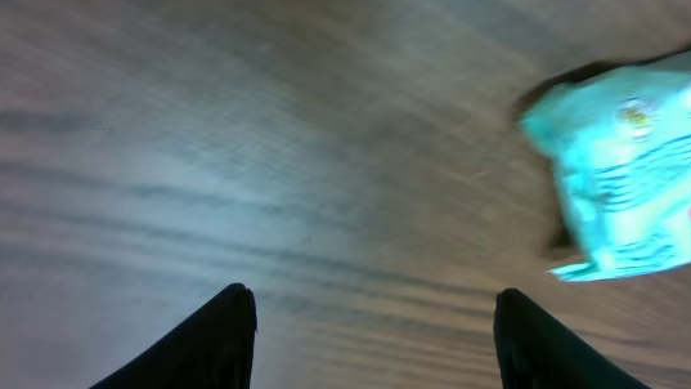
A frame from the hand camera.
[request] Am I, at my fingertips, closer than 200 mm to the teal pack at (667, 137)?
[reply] Yes
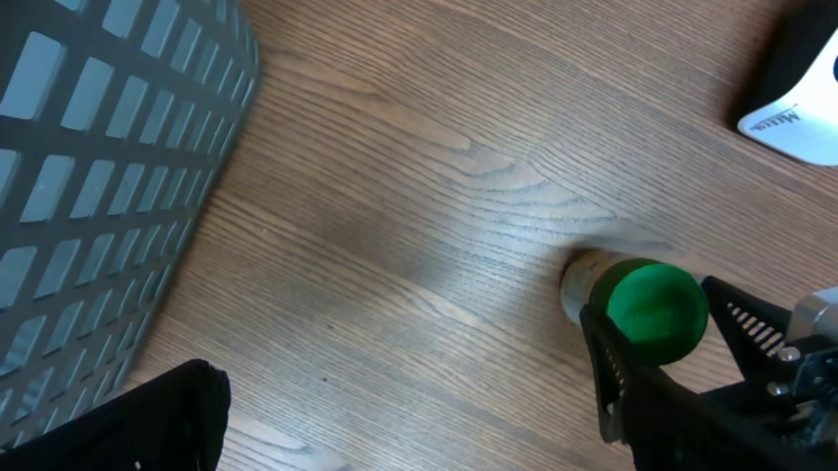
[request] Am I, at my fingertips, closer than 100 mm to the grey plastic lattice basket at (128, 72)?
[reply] No
